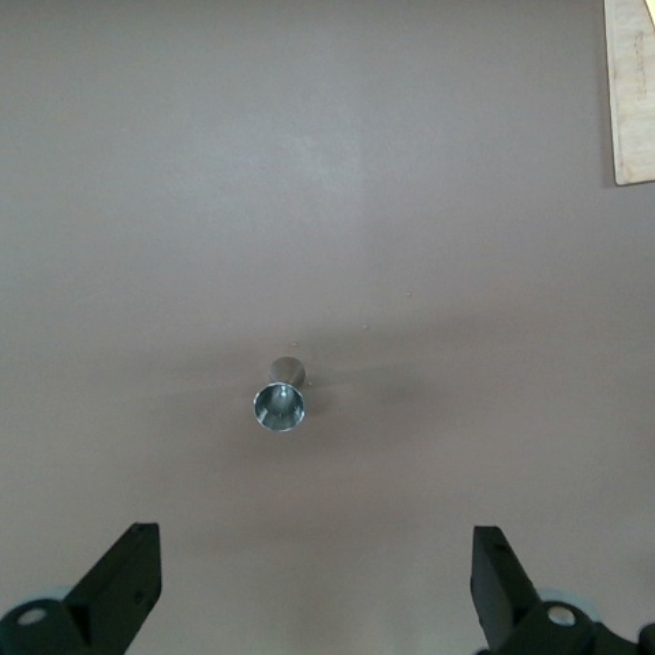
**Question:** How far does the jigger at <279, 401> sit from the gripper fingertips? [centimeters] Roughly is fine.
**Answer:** about 36 centimeters

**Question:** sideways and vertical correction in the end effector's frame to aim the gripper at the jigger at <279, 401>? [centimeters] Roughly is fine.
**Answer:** left 6 centimeters, down 4 centimeters

